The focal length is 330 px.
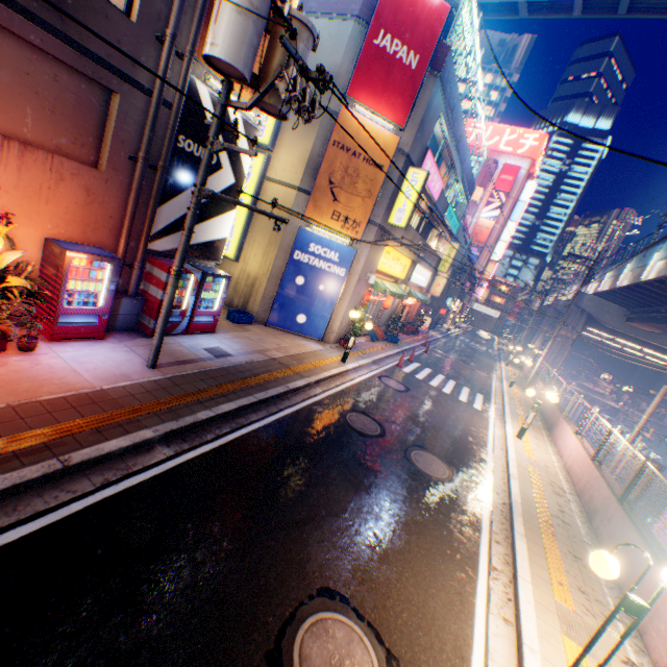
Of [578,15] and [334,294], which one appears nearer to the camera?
[334,294]

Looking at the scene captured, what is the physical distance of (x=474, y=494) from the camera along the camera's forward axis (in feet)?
27.2

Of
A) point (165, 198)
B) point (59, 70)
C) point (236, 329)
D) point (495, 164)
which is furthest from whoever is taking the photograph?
point (495, 164)

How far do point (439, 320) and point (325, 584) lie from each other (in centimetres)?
4316

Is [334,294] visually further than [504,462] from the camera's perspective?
Yes

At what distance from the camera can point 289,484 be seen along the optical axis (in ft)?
20.3

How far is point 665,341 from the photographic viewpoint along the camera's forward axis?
99.0ft

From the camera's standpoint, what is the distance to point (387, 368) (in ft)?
53.4

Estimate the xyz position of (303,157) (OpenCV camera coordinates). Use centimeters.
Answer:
(-115, -682, 1296)

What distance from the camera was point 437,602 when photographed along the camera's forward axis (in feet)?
16.4

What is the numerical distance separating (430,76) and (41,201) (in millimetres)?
13799

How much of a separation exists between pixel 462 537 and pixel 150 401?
22.1 feet

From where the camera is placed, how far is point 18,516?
3959 mm

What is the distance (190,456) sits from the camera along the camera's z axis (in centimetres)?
591

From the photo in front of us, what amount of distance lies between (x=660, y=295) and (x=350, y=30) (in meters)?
25.9

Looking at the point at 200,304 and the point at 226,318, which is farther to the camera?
the point at 226,318

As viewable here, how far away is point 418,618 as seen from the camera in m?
4.65

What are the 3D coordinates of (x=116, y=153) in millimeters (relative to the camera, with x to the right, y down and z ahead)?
(-4879, -4037, 7488)

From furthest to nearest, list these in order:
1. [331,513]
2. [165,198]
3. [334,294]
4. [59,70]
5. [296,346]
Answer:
[334,294] > [296,346] > [165,198] > [59,70] > [331,513]

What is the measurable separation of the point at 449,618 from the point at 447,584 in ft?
1.94

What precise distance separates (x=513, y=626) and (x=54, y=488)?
6908 millimetres

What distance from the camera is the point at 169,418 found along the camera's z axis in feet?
20.8

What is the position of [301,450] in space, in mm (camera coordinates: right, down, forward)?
(-698, 2574, 7320)
